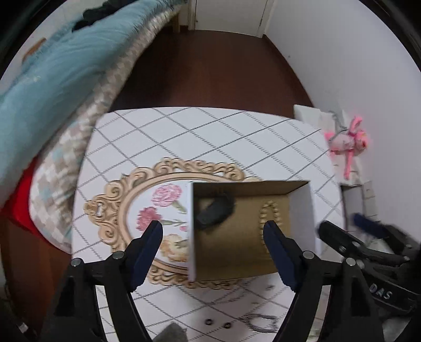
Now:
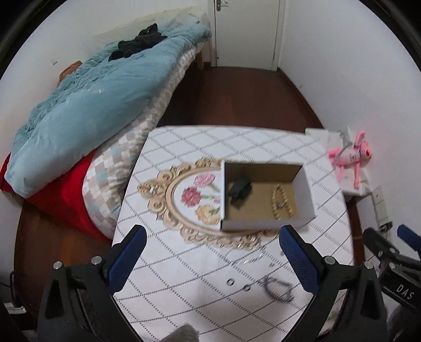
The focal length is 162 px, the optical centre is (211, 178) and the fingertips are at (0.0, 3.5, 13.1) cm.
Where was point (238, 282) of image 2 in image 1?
[218, 321]
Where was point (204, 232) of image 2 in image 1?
[172, 271]
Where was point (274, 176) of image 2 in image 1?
[265, 191]
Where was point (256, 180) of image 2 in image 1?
[239, 195]
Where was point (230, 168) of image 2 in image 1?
[201, 186]
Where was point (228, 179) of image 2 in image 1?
[199, 195]
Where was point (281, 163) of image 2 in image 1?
[279, 180]
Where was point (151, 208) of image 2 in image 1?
[102, 238]
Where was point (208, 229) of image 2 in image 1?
[177, 267]
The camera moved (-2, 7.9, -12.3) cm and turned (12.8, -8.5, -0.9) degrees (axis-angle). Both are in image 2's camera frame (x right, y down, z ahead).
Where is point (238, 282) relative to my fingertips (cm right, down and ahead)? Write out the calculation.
Match in image 1: (218, 321)
Lens distortion: too large to triangulate
Depth ≈ 25.2 cm
Right of the camera ≈ 5.0 cm
Down from the camera ≈ 19.2 cm
Offset = (right, down, depth) − fingertips = (5.0, 19.2, 25.2) − (0.0, 3.5, 13.1) = (5.0, 15.7, 12.1) cm
Would the fingertips close on that exact spot? no
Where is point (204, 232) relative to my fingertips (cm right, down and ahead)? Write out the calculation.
Match in image 1: (172, 271)
Lens distortion: too large to triangulate
Depth ≈ 30.7 cm
Right of the camera ≈ -1.4 cm
Down from the camera ≈ 10.7 cm
Offset = (right, down, depth) − fingertips = (-1.4, 10.7, 30.7) − (0.0, 3.5, 13.1) = (-1.4, 7.2, 17.6) cm
Would the fingertips close on that exact spot? no
